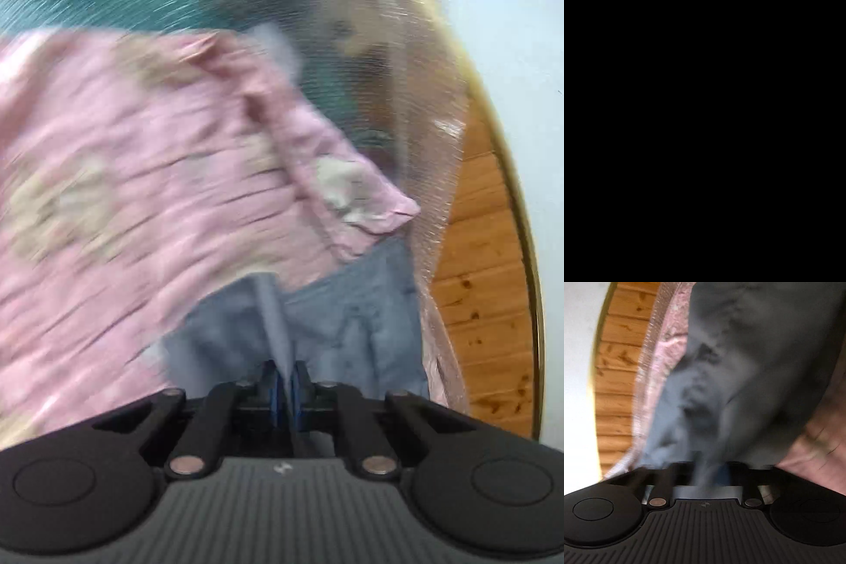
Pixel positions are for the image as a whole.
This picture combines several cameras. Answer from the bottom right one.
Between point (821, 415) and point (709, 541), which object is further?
point (821, 415)

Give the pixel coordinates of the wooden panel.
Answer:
(616, 366)

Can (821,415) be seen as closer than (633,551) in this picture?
No

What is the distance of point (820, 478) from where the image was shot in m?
0.130

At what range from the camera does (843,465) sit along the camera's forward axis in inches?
4.31

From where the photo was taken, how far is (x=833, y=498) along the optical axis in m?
0.051

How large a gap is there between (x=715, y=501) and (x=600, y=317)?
0.643 metres

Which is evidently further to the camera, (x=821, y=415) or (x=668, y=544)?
(x=821, y=415)

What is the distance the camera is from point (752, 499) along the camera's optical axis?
6.0 cm

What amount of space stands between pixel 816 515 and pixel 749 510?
29 millimetres

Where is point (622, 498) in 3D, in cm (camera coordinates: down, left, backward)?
(3.2, 3.6, -5.8)

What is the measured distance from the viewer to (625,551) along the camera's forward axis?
0.110 feet

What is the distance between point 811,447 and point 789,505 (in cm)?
12.0

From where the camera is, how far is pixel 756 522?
47 millimetres

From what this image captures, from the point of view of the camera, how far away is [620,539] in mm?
38

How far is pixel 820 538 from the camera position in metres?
0.033

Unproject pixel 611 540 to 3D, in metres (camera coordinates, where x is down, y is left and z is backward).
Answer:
(0.039, 0.032, -0.037)
